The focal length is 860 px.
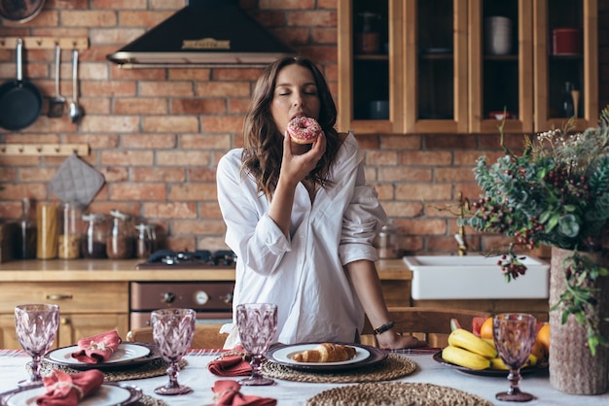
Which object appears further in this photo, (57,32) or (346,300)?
(57,32)

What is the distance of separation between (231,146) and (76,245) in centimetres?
81

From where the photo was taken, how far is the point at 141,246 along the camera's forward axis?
149 inches

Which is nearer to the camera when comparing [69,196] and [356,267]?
[356,267]

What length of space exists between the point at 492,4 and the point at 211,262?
5.25ft

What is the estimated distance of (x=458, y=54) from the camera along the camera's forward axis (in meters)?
3.60

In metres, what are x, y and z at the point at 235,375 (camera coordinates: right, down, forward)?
(-0.13, 0.33, 1.63)

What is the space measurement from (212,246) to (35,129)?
0.96 m

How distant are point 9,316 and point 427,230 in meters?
1.82

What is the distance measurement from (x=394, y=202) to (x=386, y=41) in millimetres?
728

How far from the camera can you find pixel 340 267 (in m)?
2.25

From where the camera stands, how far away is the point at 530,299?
3332 millimetres

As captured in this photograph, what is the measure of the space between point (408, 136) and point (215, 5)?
103 centimetres

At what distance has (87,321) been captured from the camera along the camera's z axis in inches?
131

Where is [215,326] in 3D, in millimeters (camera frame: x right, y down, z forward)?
(-222, 309, 2146)

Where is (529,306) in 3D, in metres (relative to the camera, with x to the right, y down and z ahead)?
(0.87, 0.40, 3.33)

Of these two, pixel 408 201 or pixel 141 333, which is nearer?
pixel 141 333

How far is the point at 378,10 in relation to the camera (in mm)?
3666

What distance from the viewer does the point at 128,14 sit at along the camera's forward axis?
152 inches

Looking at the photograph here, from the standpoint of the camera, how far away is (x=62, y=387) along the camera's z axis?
1385mm

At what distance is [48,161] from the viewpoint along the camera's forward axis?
3912 mm
